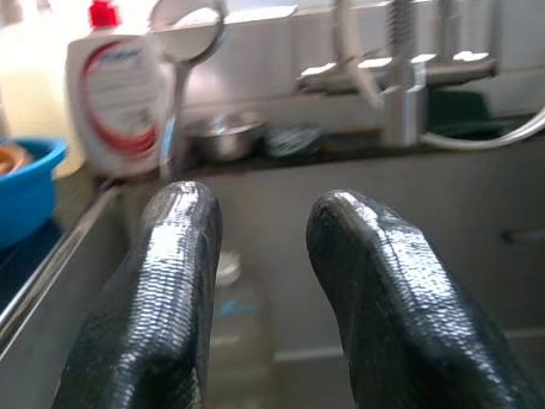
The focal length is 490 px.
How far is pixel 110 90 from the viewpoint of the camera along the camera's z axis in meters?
0.410

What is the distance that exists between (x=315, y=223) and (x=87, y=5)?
1.310 feet

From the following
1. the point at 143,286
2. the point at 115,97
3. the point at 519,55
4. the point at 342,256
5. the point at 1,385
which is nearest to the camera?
the point at 143,286

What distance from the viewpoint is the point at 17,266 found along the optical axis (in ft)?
0.936

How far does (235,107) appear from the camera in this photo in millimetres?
482

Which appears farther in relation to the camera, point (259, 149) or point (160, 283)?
point (259, 149)

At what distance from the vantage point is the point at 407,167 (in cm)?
45.9

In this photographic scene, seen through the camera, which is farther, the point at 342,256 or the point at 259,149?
the point at 259,149

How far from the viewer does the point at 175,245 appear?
70mm

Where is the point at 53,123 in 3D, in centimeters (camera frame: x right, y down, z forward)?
(-20.7, -7.6, 43.1)

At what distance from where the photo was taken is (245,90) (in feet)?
1.571

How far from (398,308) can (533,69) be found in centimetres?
52.0

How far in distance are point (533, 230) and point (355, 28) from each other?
0.881 ft

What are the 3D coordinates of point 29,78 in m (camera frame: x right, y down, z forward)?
(-0.225, -0.117, 0.418)

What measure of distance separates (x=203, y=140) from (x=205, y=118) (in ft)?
0.117

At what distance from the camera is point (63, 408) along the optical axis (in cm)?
5.5

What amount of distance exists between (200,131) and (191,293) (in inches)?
15.91

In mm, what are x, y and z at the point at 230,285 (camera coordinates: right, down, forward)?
(-36, 69, 415)

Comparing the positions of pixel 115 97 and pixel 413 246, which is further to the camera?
pixel 115 97

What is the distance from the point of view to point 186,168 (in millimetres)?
445

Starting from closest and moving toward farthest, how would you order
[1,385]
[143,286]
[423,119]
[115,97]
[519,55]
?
[143,286], [1,385], [423,119], [115,97], [519,55]

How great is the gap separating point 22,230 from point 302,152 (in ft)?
0.805

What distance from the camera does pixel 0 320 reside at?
0.769ft
